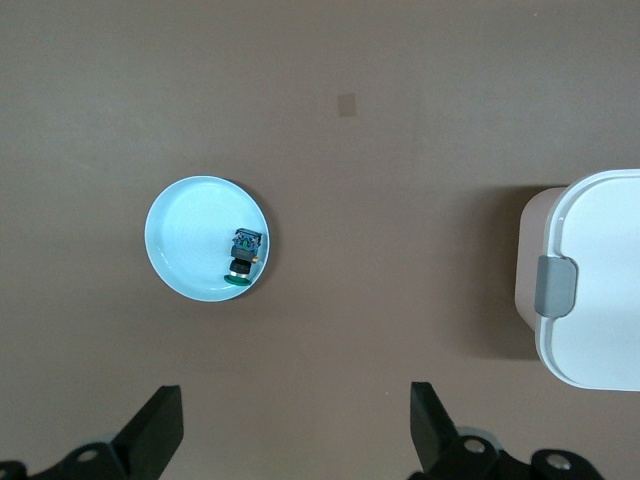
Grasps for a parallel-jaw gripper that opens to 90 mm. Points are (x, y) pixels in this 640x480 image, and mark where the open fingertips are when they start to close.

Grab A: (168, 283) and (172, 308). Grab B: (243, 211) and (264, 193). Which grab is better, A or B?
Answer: B

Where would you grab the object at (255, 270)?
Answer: [[224, 245], [271, 277]]

